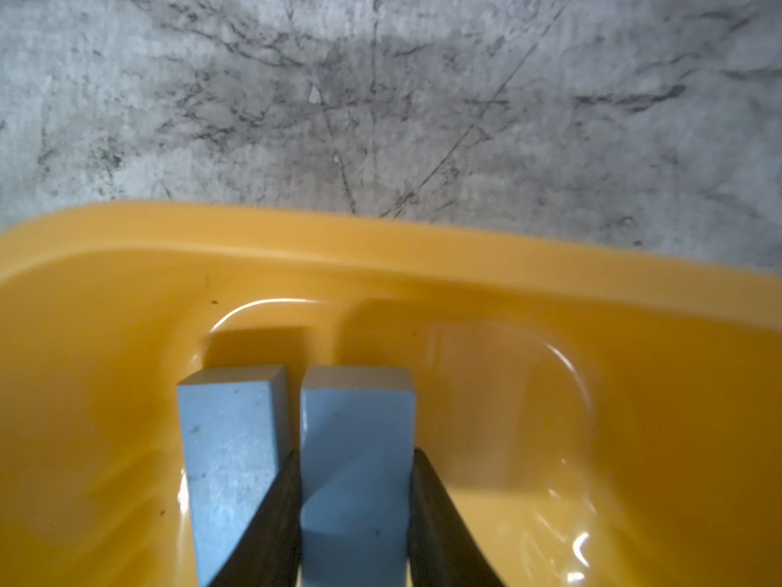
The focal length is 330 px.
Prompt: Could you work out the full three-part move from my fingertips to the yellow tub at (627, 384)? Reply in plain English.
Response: The fingertips need to go 75 mm to the right, 23 mm up and 9 mm forward.

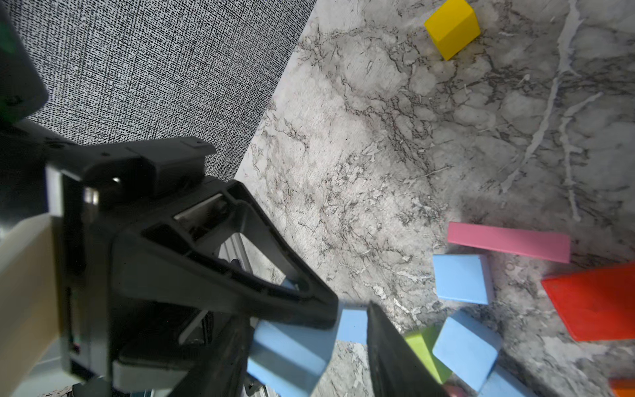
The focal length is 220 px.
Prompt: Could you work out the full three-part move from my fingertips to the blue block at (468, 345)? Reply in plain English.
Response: The fingertips need to go 106 mm to the right, 64 mm down and 29 mm forward.

